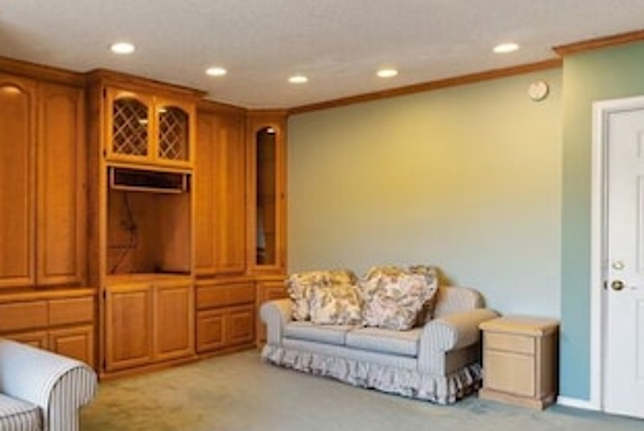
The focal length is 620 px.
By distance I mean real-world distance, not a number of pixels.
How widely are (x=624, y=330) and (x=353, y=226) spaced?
2.42 m

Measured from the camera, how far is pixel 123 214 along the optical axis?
5643mm

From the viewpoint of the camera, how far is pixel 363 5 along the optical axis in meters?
3.57

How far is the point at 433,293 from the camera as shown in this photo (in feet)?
16.9

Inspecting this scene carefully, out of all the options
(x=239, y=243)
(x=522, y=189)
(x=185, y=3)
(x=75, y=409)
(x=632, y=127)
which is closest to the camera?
(x=75, y=409)

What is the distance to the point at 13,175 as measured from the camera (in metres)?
4.32

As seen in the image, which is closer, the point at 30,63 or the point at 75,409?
the point at 75,409

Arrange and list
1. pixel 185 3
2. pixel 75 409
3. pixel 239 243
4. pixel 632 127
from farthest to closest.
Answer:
pixel 239 243
pixel 632 127
pixel 185 3
pixel 75 409

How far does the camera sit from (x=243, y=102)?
20.2 feet

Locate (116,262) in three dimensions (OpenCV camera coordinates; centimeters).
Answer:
(-194, 44, 561)

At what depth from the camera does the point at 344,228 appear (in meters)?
6.09

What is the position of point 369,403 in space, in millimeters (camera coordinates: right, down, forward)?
(301, 1309, 4405)

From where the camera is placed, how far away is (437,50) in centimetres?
456

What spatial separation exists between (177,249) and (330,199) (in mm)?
1577

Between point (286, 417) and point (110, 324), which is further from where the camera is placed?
point (110, 324)

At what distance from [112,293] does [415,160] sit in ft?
9.29

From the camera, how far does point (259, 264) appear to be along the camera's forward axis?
656 centimetres

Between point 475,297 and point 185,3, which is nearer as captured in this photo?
point 185,3

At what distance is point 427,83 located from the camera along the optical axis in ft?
18.2

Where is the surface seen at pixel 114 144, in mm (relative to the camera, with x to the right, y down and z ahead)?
(-1694, -579, 4865)

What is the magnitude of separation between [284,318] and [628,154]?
276cm

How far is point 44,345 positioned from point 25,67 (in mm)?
2081

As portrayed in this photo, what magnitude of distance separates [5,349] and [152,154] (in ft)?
8.39
